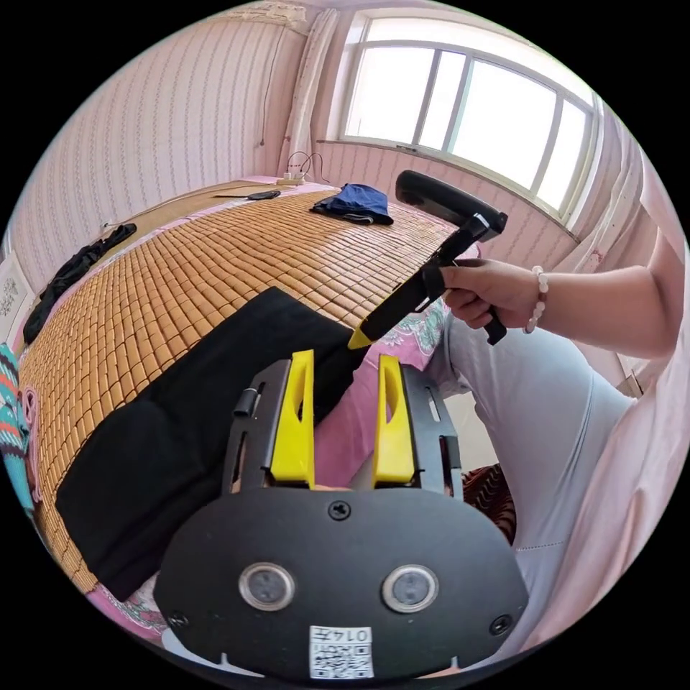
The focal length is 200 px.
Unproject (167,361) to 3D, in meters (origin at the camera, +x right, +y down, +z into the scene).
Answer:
(-0.277, 0.016, 0.238)

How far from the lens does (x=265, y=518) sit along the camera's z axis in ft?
0.136

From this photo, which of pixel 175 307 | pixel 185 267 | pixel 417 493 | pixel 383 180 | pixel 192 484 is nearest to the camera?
pixel 417 493

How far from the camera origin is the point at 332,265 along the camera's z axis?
453 mm

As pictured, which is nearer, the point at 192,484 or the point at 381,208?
the point at 192,484

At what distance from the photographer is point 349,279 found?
0.423 meters

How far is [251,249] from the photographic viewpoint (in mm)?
478

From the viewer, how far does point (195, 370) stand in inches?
8.73

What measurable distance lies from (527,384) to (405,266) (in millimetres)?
419

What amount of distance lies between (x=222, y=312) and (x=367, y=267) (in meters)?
0.345

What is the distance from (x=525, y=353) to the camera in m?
0.241

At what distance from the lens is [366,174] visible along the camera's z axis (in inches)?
58.63

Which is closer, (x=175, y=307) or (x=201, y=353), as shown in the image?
(x=201, y=353)

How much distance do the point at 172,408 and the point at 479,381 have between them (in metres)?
0.455

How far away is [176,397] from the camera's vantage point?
0.641 feet

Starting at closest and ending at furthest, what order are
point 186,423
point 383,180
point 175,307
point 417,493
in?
point 417,493
point 186,423
point 175,307
point 383,180

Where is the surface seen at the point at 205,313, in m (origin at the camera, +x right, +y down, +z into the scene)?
(-0.260, -0.071, 0.315)

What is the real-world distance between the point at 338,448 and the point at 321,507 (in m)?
0.197

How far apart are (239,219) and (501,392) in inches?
37.31

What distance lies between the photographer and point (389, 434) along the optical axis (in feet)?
0.243

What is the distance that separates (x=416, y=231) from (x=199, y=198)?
1.455 m

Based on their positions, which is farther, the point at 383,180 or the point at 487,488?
the point at 383,180

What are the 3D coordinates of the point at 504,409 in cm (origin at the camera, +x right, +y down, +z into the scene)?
(23.6, 8.6, 24.1)
